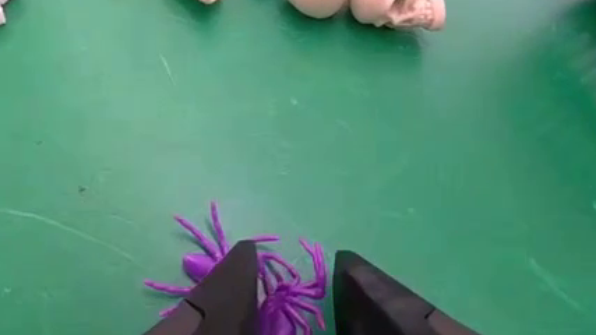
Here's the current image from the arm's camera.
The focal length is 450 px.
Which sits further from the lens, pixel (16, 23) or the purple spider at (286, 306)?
I'd go with pixel (16, 23).
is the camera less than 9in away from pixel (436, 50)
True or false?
True.
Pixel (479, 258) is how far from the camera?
128mm from the camera.
